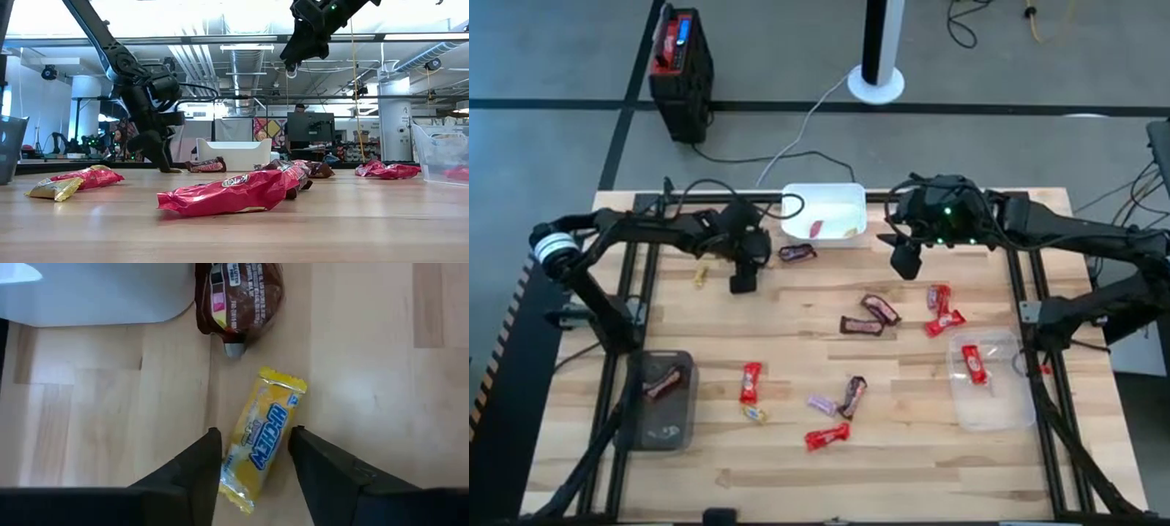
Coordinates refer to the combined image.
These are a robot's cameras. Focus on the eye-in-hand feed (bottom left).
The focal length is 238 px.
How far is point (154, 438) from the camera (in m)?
0.120
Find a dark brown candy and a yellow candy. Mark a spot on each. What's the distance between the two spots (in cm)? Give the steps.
Dark brown candy: pixel (239, 296), depth ≈ 9.4 cm
Yellow candy: pixel (268, 421), depth ≈ 10.1 cm
Offset across the image ≈ 5.2 cm
Depth offset = 10.1 − 9.4 = 0.7 cm
Straight-line distance = √(offset across the image² + depth offset²) = √(5.2² + 0.7²) = 5.2 cm
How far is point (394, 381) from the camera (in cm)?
10.0
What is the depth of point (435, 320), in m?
0.099
